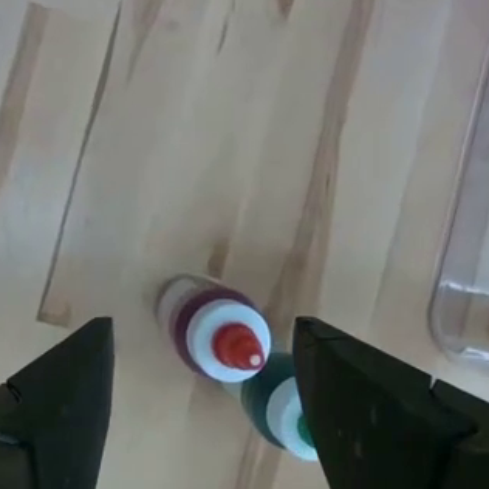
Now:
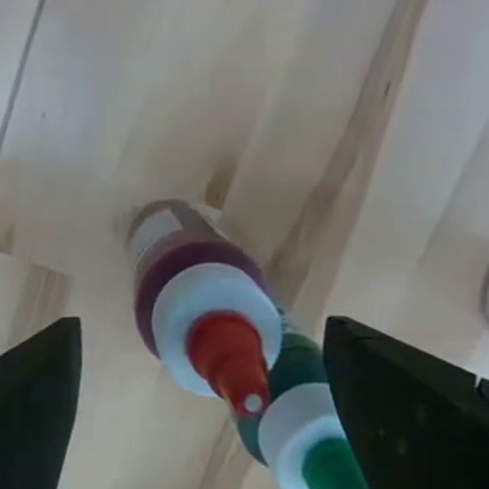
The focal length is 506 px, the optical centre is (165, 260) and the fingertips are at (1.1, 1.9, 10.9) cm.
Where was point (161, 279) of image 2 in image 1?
[187, 318]
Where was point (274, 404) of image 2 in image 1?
[273, 394]
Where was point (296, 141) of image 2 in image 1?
[269, 224]
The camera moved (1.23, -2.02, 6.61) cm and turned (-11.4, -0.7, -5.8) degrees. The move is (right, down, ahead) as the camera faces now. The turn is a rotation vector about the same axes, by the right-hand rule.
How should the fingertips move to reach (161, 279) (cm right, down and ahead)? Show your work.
In image 1: (187, 318)
Lens distortion: small
With the camera's turn undone = (187, 318) rotated by (11.4, 0.7, 5.8) degrees = (192, 219)
Parallax in y = 219 − 279 = -60 px
Pixels from centre = 219 − 260 = -41 px
Depth = (focal length × move down − pixels from centre × move ahead) ÷ parallax = (506 × (-2.02) − (-41) × 6.61) ÷ (-60) = (-1022.12 − (-271.01)) ÷ (-60) = -751.11 ÷ (-60) = 12.5 cm
Right of the camera = (x − centre x) × depth ÷ focal length = (161 − 165) × 12.5 ÷ 506 = -0.1 cm
Down from the camera = (y − centre y) × depth ÷ focal length = (279 − 260) × 12.5 ÷ 506 = 0.5 cm
From the fingertips = (right, down, depth) − fingertips = (-0.1, 0.5, 12.5) − (1.1, 1.9, 10.9) = (-1.2, -1.4, 1.6) cm
Would closing now pinch that exact spot? no
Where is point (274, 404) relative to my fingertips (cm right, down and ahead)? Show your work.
In image 1: (273, 394)
Lens distortion: small
With the camera's turn undone = (273, 394) rotated by (11.4, 0.7, 5.8) degrees = (267, 301)
Parallax in y = 301 − 404 = -103 px
Pixels from centre = 301 − 260 = 41 px
Depth = (focal length × move down − pixels from centre × move ahead) ÷ parallax = (506 × (-2.02) − 41 × 6.61) ÷ (-103) = (-1022.12 − 271.01) ÷ (-103) = -1293.13 ÷ (-103) = 12.6 cm
Right of the camera = (x − centre x) × depth ÷ focal length = (274 − 165) × 12.6 ÷ 506 = 2.7 cm
Down from the camera = (y − centre y) × depth ÷ focal length = (404 − 260) × 12.6 ÷ 506 = 3.6 cm
From the fingertips = (right, down, depth) − fingertips = (2.7, 3.6, 12.6) − (1.1, 1.9, 10.9) = (1.6, 1.7, 1.7) cm
Would closing now pinch that exact spot? no
